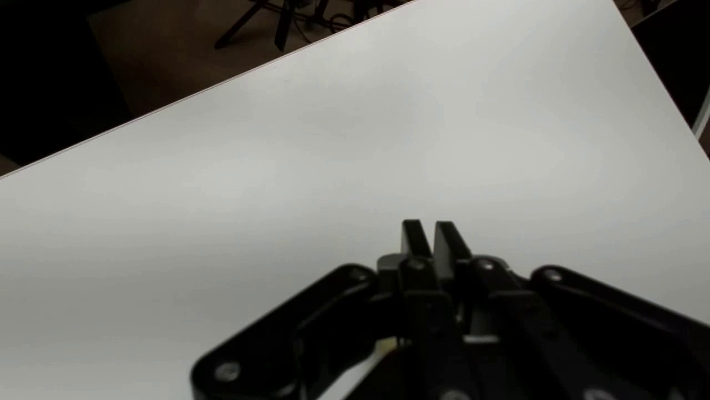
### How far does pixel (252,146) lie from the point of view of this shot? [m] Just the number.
0.387

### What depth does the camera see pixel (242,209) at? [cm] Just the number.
37.3

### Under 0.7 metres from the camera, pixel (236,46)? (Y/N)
N.

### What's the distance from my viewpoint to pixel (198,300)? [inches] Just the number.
13.6

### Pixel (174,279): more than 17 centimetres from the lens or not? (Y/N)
Y.

